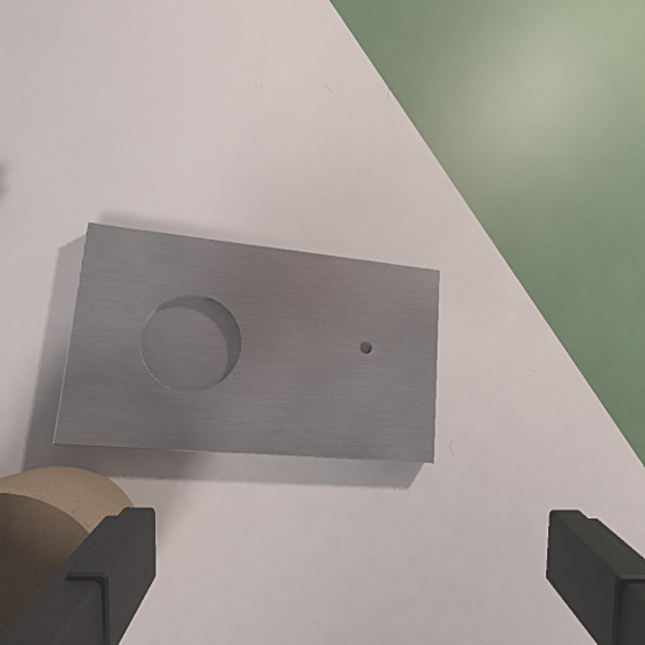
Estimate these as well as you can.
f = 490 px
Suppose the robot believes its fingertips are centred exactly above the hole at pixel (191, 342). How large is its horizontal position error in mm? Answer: 76
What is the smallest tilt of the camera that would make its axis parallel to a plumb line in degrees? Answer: 16
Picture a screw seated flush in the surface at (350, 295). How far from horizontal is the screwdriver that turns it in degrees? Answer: 90
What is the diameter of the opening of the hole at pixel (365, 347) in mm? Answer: 6
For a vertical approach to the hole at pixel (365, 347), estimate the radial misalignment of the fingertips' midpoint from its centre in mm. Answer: 66
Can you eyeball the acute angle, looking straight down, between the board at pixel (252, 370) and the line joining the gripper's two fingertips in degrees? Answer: 4
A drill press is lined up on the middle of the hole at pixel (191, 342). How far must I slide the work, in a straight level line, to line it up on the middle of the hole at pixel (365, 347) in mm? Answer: 74
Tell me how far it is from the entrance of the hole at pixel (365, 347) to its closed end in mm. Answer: 4
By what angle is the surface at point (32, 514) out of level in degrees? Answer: 0
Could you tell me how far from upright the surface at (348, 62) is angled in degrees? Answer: 90
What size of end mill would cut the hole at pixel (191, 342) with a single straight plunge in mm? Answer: 40
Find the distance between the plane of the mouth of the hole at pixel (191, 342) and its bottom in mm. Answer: 5
